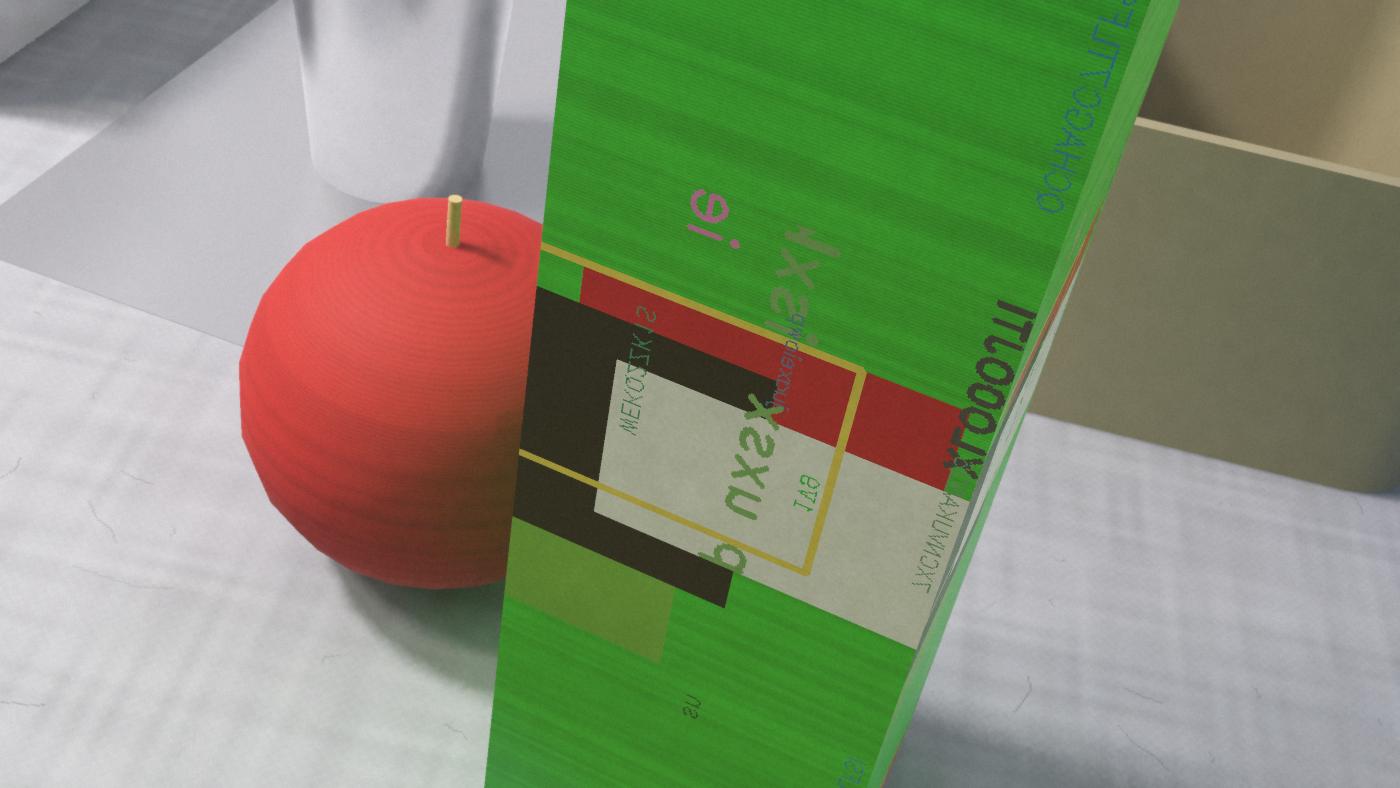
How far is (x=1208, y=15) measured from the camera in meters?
0.49

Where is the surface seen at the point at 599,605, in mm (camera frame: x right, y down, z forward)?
(-15, 31, 235)

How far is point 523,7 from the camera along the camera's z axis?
1.747ft

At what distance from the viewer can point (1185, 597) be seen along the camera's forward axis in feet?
1.20

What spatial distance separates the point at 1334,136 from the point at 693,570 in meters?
0.36

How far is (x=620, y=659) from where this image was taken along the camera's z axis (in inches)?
9.45

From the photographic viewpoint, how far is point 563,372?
0.694ft

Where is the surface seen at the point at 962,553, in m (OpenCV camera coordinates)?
(0.039, 0.024, 0.238)

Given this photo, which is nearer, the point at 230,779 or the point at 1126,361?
the point at 230,779

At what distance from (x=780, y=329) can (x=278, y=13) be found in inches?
14.23

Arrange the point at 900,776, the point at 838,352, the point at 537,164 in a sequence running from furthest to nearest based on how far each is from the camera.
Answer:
the point at 537,164 → the point at 900,776 → the point at 838,352

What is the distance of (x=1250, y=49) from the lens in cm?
49.2

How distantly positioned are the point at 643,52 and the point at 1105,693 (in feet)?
0.69

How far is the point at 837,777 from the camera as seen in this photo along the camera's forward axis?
235mm

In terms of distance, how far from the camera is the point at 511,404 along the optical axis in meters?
0.29

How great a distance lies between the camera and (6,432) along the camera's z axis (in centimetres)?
34.9

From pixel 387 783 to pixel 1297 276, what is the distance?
231 mm

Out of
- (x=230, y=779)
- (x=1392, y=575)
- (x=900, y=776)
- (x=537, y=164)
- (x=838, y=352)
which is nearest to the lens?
(x=838, y=352)

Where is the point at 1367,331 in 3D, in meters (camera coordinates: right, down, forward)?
(0.156, -0.015, 0.374)

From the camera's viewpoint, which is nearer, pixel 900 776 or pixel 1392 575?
pixel 900 776

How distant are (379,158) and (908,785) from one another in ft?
0.72

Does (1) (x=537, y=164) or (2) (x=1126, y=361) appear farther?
(1) (x=537, y=164)
